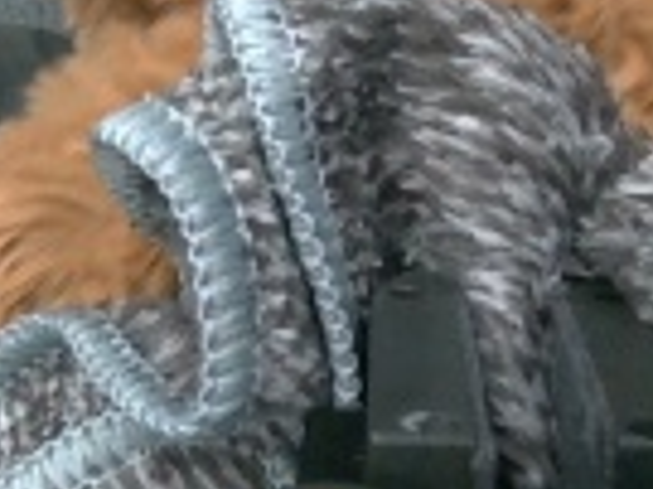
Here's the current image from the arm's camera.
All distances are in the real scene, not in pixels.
The point at column 268, row 428 and the point at column 234, row 104 are 3.1 cm apart.
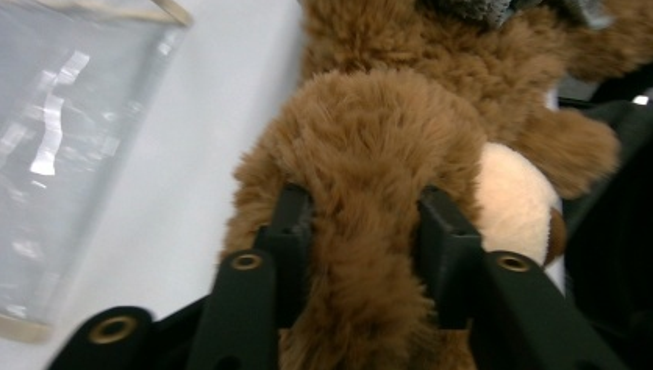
The point at column 260, row 25 and the point at column 172, row 266 are 19.0 cm apart.
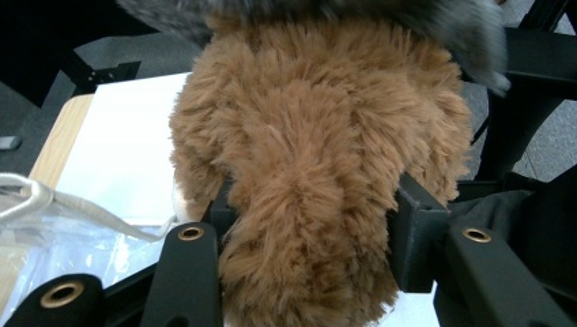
The point at column 147, row 57 and the point at column 445, row 240 are 171.3 cm apart.
